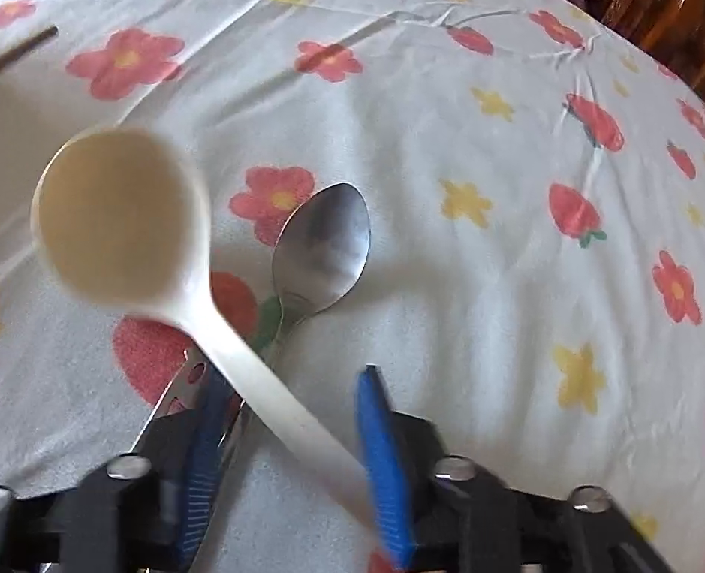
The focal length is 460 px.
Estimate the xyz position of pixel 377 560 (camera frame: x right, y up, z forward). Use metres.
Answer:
(0.009, -0.079, 0.117)

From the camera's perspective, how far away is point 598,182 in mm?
225

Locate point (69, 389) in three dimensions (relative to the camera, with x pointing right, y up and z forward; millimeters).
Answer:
(-82, -31, 115)

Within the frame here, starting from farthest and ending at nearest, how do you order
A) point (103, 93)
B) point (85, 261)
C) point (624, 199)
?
point (624, 199) > point (103, 93) > point (85, 261)

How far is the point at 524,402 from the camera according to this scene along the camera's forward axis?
152 millimetres

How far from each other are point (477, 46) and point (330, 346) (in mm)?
220

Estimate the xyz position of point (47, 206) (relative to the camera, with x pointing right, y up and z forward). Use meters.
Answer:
(-0.087, 0.023, 0.111)

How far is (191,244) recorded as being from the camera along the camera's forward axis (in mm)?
126

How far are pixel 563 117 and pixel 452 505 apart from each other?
0.804 feet

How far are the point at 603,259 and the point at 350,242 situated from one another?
5.11 inches

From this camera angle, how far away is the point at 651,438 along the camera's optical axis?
0.528ft

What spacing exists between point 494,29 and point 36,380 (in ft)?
1.081

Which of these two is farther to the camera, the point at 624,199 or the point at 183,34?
the point at 624,199

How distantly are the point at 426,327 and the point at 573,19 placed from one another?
14.68 inches

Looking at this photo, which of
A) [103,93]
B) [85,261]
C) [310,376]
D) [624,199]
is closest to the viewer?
[85,261]

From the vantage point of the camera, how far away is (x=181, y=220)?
0.127 meters

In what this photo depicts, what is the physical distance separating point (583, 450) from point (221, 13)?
0.267 m

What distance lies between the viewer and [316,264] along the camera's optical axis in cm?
14.5

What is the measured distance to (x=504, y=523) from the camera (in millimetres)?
66

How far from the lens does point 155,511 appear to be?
6.8 cm

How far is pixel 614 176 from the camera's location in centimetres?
23.3

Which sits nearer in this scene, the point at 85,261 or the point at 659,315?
the point at 85,261

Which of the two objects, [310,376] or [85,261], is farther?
[310,376]
